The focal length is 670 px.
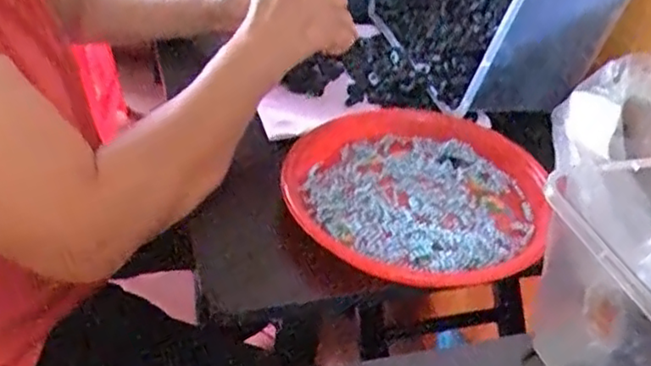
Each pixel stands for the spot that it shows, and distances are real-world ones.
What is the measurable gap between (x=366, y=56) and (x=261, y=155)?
0.742ft

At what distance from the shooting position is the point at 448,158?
66.6 cm

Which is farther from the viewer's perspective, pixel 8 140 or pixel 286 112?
pixel 286 112

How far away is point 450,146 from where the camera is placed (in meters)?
0.683

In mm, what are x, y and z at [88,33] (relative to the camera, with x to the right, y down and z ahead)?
(-384, -243, 1082)

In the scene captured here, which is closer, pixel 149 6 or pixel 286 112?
pixel 286 112

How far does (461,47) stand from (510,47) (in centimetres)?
8.4

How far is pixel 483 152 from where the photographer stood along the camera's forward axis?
68.4cm

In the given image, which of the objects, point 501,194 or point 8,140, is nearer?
point 8,140

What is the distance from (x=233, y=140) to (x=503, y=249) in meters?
0.267

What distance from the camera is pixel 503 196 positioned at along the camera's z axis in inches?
24.93

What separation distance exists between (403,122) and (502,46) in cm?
12.6

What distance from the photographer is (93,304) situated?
0.636 meters

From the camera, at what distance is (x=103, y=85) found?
1444 mm

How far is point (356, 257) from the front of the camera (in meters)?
0.549

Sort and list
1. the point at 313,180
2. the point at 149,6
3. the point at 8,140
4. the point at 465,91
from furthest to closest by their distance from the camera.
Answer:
the point at 149,6
the point at 465,91
the point at 313,180
the point at 8,140

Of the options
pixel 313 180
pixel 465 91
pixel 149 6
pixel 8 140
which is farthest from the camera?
pixel 149 6

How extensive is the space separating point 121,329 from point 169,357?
6.4 cm

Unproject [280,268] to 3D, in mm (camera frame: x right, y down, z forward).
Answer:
(-52, 98, 762)

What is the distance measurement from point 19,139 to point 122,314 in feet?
0.656

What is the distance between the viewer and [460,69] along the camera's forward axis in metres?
0.737

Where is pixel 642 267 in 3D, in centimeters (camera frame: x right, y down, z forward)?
(23.9, 6.4, 50.1)

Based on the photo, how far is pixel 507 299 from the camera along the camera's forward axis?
28.23 inches
